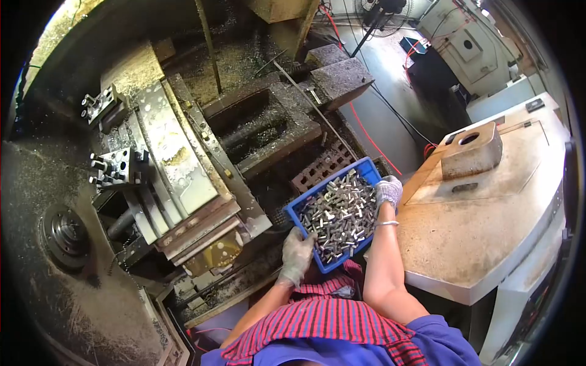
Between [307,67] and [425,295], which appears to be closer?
[425,295]

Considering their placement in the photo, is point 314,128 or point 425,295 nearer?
point 425,295

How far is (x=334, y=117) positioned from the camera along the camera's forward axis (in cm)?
69.5

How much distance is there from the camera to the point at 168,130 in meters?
0.300

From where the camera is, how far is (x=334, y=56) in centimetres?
58.1

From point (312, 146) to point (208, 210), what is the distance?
0.463 meters

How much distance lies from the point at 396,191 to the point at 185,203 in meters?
0.482

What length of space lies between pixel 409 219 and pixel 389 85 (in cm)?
179.8

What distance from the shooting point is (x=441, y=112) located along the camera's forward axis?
162.9 cm

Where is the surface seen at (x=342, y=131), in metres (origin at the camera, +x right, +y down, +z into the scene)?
(0.212, -0.211, 0.699)

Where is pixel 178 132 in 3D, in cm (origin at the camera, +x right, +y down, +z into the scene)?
(-21.0, -10.1, 30.6)

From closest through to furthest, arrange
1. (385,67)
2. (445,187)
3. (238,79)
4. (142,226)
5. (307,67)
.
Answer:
1. (142,226)
2. (445,187)
3. (307,67)
4. (238,79)
5. (385,67)

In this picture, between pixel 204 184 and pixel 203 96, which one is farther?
pixel 203 96

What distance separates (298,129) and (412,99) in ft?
6.391

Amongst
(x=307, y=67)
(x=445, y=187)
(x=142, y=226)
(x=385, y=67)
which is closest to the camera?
(x=142, y=226)

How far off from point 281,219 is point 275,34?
79.5cm

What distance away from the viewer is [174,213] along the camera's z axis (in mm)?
290

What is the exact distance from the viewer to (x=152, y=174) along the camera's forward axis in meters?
0.287

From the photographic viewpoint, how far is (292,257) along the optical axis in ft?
1.225

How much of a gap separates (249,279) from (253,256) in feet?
0.279

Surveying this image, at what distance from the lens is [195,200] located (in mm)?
300

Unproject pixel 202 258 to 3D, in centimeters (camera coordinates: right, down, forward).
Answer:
(-17.7, 15.1, 34.1)

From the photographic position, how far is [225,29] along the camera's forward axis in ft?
1.571
